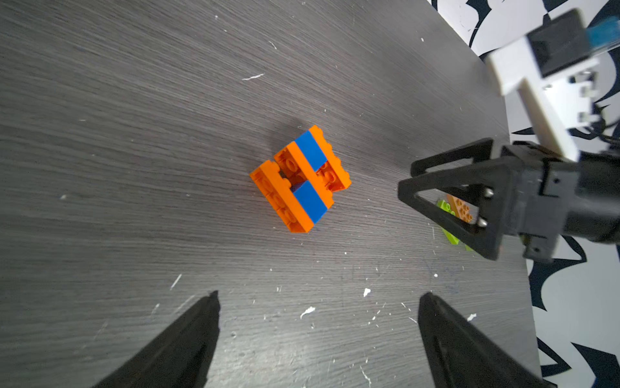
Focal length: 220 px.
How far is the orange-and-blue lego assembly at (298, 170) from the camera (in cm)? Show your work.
True size ≈ 6.3 cm
Edge pixels: (282, 149), (327, 209)
Size in pixels = sqrt((327 - 282)^2 + (209 - 149)^2) = 75 px
Depth = focal length * true size / size in pixels = 220 * 6.3 / 75 = 18.5 cm
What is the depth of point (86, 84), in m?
0.144
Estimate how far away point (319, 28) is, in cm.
26.9
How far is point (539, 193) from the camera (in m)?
0.140
